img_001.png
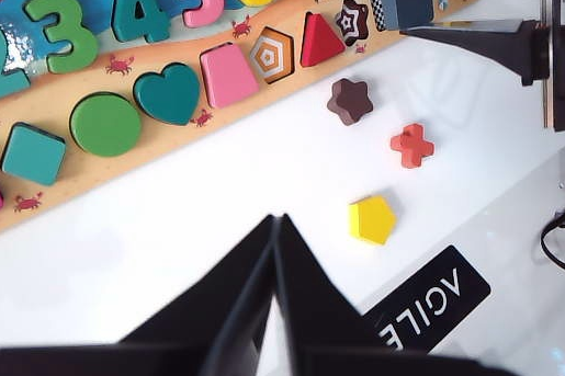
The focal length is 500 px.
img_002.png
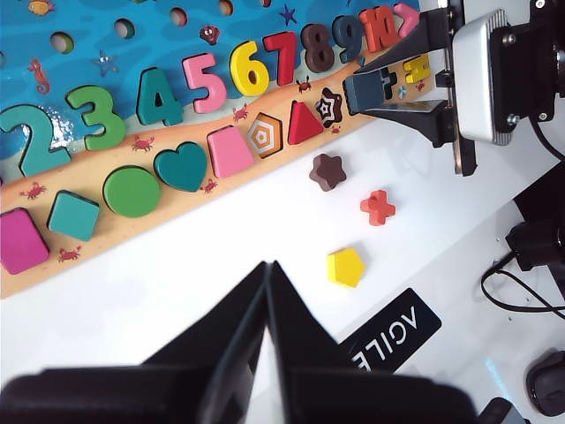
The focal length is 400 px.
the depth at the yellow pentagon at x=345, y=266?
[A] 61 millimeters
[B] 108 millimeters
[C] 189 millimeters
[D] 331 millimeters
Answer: D
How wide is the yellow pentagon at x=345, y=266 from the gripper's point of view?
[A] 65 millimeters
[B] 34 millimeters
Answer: B
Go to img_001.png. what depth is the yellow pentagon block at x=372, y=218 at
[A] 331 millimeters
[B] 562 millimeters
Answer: A
